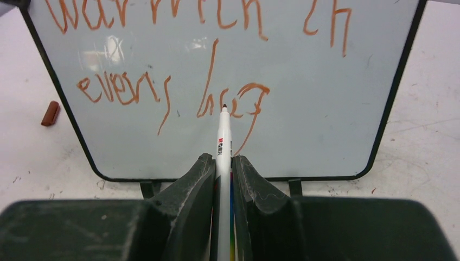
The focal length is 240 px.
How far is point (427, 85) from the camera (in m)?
0.339
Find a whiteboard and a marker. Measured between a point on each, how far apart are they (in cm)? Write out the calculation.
Whiteboard: at (296, 60), depth ≈ 18.9 cm
Marker: at (221, 238), depth ≈ 9.5 cm
Gap in the image plane ≈ 11.6 cm
Depth gap = 18.9 - 9.5 = 9.4 cm
Total distance = sqrt(gap in the image plane^2 + depth gap^2) = sqrt(11.6^2 + 9.4^2) = 14.9 cm
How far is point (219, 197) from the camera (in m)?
0.109
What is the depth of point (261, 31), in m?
0.179
